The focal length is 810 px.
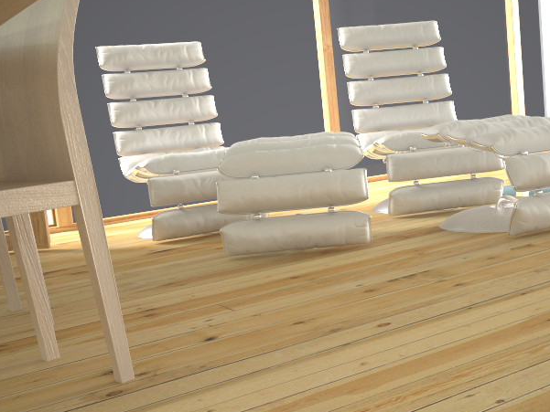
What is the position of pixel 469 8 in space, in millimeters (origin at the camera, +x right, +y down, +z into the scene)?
(1484, -1513, 6128)

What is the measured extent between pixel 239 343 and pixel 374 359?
1.25 ft

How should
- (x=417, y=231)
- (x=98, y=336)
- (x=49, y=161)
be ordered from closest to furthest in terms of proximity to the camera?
(x=49, y=161), (x=98, y=336), (x=417, y=231)

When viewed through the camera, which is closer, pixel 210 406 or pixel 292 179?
pixel 210 406

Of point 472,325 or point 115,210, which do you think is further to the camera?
point 115,210

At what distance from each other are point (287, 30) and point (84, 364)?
12.2 ft

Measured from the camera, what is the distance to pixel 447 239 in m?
3.04

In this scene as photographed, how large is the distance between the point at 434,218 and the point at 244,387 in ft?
7.12

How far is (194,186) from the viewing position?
367cm

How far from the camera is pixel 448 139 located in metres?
3.17

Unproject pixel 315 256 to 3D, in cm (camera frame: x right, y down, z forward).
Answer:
(15, 19, 299)

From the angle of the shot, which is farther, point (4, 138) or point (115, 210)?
point (115, 210)

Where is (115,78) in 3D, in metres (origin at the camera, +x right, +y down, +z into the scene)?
(-0.82, -0.66, 4.26)

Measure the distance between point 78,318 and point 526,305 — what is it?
1263mm

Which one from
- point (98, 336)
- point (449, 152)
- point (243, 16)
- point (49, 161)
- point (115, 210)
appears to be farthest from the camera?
point (243, 16)

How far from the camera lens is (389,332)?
1.89 metres

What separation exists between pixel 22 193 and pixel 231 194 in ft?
4.90

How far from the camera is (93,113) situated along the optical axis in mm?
4633

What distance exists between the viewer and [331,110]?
215 inches

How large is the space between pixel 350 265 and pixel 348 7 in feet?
10.5

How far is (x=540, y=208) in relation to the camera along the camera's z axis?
2.89m

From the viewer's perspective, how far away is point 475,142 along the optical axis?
3011 millimetres

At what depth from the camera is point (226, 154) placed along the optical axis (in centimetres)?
330
